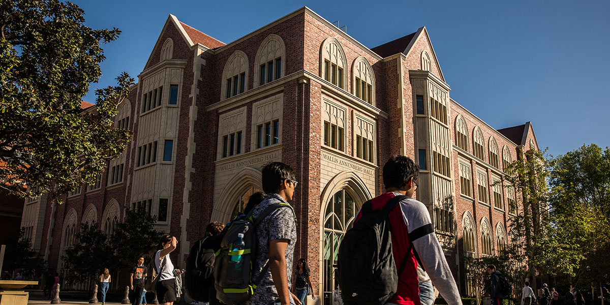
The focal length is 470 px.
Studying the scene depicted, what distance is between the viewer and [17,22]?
13922 mm

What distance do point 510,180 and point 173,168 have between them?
70.9ft

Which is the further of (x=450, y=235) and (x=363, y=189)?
(x=450, y=235)

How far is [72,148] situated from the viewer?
45.1 ft

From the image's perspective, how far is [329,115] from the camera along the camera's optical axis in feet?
71.7

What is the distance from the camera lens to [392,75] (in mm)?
26359

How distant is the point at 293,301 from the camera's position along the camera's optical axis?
493 centimetres

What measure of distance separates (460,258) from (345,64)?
49.5 ft

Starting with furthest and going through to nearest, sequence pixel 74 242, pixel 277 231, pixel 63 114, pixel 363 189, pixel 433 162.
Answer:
pixel 74 242 → pixel 433 162 → pixel 363 189 → pixel 63 114 → pixel 277 231

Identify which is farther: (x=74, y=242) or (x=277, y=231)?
(x=74, y=242)

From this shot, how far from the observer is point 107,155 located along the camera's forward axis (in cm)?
1605

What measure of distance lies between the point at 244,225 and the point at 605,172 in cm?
4751

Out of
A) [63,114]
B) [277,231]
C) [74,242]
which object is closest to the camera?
[277,231]

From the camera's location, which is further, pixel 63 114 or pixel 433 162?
pixel 433 162

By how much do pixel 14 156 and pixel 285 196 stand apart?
527 inches

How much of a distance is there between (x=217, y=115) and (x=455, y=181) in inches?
674

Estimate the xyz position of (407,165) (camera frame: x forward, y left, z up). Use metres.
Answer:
(3.81, -0.83, -0.11)

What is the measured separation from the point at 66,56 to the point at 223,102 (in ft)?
34.3

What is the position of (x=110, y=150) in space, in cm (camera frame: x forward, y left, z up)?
(1582, 657, 6)

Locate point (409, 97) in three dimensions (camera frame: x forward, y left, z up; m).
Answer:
(26.48, -5.91, 3.12)

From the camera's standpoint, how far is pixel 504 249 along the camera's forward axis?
29.8 m

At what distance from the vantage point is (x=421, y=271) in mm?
4004

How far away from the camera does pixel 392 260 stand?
322 centimetres
